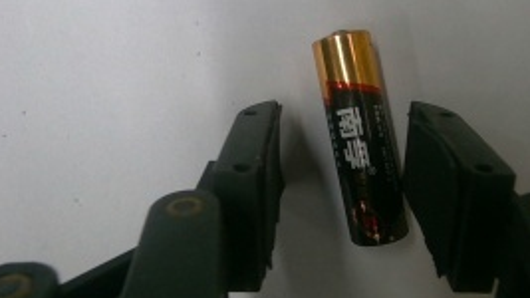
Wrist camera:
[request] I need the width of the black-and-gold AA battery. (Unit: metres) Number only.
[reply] 0.014
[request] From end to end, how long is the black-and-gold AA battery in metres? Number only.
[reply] 0.049
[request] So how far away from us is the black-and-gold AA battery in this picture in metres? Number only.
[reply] 0.098
